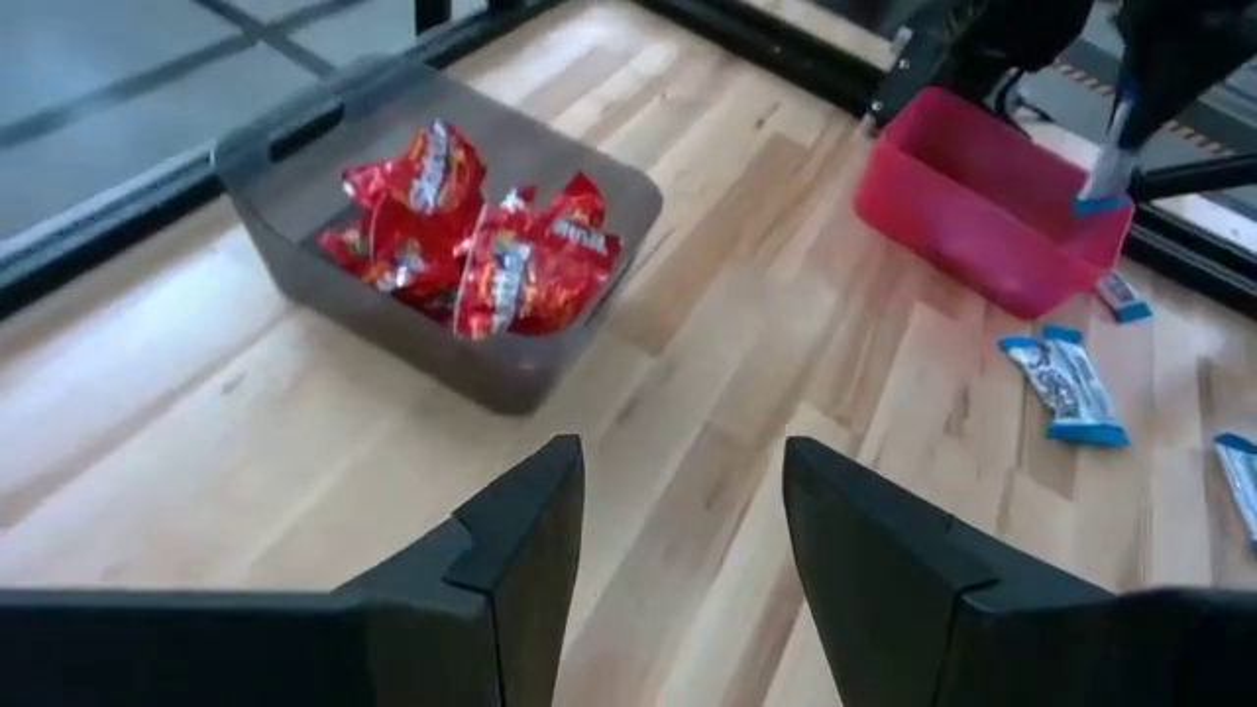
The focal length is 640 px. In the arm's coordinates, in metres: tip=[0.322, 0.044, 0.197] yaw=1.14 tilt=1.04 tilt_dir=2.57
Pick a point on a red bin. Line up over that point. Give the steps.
Red bin: at (967, 193)
Going straight down, the gripper lands at: (551, 702)
Offset right in the image ≈ 0.261 m
Offset up in the image ≈ 0.318 m
Image right, in the arm's axes = (cos(yaw), sin(yaw)) = (cos(1.14), sin(1.14)) = (0.418, 0.909)
Image up, in the arm's axes = (-sin(yaw), cos(yaw)) = (-0.909, 0.418)
Move = offset right × image right + offset up × image up = 0.261 × (0.418, 0.909) + 0.318 × (-0.909, 0.418) = (-0.180, 0.370) m
Goal = tip + move = (0.322, 0.044) + (-0.180, 0.370) = (0.142, 0.414) m
Distance to move = √((-0.180)² + 0.370²) = 0.411 m
Lined up already (within 0.02 m)? 0.411 ≥ 0.02, so no
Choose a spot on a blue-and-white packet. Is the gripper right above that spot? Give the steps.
Blue-and-white packet: at (1049, 354)
Going straight down, the gripper lands at: (551, 702)
Offset right in the image ≈ 0.330 m
Offset up in the image ≈ 0.225 m
Image right, in the arm's axes = (cos(yaw), sin(yaw)) = (cos(1.14), sin(1.14)) = (0.418, 0.909)
Image up, in the arm's axes = (-sin(yaw), cos(yaw)) = (-0.909, 0.418)
Move = offset right × image right + offset up × image up = 0.330 × (0.418, 0.909) + 0.225 × (-0.909, 0.418) = (-0.067, 0.394) m
Goal = tip + move = (0.322, 0.044) + (-0.067, 0.394) = (0.255, 0.438) m
Distance to move = √((-0.067)² + 0.394²) = 0.400 m
Lined up (within 0.02 m)? 0.400 ≥ 0.02, so no
